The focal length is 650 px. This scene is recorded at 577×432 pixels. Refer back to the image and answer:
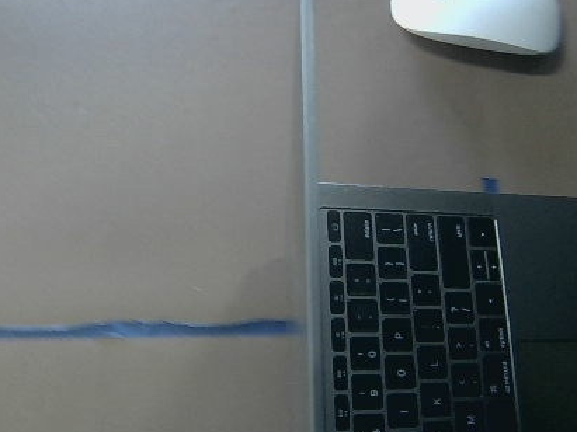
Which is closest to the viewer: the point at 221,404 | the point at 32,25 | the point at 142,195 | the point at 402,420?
the point at 402,420

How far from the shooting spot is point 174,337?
380mm

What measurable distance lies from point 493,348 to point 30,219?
281mm

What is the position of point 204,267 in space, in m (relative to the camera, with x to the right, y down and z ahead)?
(-0.051, 0.031, 0.393)

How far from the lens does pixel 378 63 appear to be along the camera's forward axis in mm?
439

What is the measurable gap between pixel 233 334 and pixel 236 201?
82mm

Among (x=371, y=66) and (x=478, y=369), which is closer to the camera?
(x=478, y=369)

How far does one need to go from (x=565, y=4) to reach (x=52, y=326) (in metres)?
0.401

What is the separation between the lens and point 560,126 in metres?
0.433

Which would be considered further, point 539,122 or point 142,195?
point 539,122

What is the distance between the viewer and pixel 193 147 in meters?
0.414

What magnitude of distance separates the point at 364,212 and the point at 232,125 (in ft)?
0.349

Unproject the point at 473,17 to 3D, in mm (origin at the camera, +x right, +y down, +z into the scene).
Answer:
(120, -129, 424)

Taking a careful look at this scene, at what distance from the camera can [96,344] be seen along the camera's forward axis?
1.236 feet

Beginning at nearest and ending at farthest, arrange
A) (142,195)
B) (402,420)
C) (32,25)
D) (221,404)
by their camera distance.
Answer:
(402,420), (221,404), (142,195), (32,25)

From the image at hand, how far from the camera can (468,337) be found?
1.197ft

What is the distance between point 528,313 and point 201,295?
0.188 meters

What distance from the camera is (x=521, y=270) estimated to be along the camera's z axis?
38.2 centimetres

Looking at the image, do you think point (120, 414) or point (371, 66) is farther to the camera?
point (371, 66)

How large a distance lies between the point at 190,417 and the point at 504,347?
0.588 feet

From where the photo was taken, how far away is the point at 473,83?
1.439 ft

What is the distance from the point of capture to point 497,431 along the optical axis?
35.2 centimetres

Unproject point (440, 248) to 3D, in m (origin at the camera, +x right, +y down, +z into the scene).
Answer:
(0.087, 0.019, 0.378)
